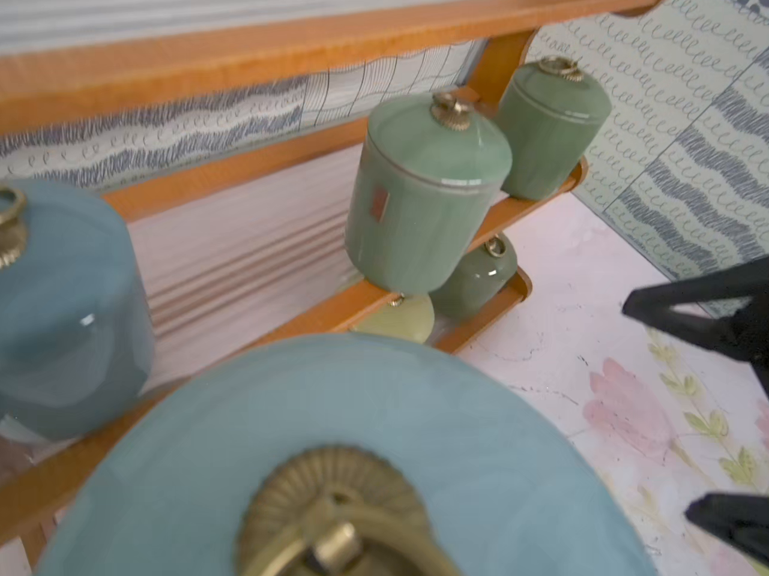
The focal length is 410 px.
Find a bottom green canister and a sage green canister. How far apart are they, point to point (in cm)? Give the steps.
Bottom green canister: at (486, 267), depth ≈ 37.6 cm
Sage green canister: at (434, 155), depth ≈ 19.7 cm
Gap in the image plane ≈ 10.3 cm
Depth gap = 37.6 − 19.7 = 17.9 cm
Total distance = √(gap in the image plane² + depth gap²) = √(10.3² + 17.9²) = 20.7 cm
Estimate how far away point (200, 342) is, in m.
0.215
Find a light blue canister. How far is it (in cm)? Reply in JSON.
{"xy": [2, 305], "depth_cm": 12.0}
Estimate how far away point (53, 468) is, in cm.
16.7
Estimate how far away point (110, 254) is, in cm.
14.4
